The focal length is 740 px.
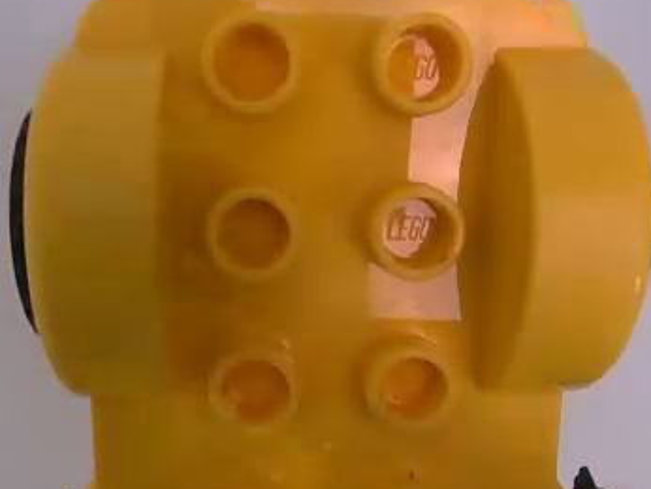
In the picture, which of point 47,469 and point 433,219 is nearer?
point 433,219

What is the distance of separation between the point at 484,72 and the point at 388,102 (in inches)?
0.44

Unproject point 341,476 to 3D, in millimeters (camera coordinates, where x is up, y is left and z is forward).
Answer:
(-25, -2, 78)

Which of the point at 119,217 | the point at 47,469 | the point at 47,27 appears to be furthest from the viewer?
the point at 47,469

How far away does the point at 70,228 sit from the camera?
6.5 cm

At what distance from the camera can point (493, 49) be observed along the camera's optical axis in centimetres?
7.5

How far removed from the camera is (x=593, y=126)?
0.07 meters

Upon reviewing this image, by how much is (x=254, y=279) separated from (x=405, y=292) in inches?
0.62

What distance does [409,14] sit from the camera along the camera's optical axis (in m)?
0.07

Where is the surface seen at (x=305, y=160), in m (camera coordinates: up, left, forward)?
(0.008, 0.002, 0.072)

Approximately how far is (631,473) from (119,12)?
0.18m

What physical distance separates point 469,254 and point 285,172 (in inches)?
0.80

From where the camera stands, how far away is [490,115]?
0.07 m

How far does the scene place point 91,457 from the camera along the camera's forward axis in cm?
17.6

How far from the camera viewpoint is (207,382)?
7.5 cm

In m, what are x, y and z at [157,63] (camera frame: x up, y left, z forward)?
(0.017, 0.016, 0.069)

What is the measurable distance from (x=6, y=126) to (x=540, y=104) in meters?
0.12

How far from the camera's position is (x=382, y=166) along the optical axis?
0.07 m

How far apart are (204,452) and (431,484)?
0.081 feet

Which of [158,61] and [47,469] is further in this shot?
[47,469]

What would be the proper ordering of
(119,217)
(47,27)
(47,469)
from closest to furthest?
(119,217) → (47,27) → (47,469)

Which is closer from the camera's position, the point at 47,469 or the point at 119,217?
the point at 119,217

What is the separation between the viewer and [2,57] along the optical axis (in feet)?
0.50
